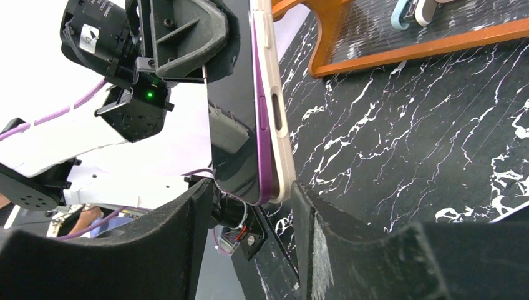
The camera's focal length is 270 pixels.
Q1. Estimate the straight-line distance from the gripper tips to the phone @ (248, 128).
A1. 3.1 cm

